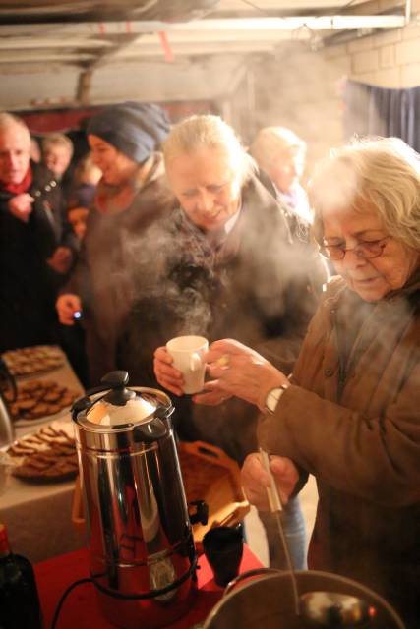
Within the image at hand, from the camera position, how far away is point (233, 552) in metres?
1.03

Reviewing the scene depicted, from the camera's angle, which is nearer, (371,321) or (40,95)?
(371,321)

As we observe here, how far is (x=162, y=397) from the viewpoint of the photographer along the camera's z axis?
107cm

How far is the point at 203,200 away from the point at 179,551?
0.81 meters

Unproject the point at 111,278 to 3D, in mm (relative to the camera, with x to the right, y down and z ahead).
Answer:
(-360, -131, 1956)

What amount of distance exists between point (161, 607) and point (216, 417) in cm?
70

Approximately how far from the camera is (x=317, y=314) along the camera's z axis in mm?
1174

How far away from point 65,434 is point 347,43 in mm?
1427

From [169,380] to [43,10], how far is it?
91cm

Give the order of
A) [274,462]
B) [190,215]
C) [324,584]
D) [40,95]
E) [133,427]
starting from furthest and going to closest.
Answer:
[40,95]
[190,215]
[274,462]
[133,427]
[324,584]

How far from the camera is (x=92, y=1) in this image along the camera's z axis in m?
1.23

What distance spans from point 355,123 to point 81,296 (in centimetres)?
128

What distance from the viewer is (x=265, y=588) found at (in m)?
0.76

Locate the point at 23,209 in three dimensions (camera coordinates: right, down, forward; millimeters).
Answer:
(-975, -546, 2787)

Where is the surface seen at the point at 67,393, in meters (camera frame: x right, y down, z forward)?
(-0.56, 0.31, 2.12)

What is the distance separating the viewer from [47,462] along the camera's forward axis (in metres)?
1.61

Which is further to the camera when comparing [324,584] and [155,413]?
[155,413]

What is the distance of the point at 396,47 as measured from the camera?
4.08 ft

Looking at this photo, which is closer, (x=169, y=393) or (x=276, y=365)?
(x=276, y=365)

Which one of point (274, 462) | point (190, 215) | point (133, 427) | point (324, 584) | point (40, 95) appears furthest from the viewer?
point (40, 95)

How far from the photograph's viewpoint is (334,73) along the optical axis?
145 cm

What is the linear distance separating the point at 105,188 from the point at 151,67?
1.69 feet

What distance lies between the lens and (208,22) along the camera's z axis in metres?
1.40
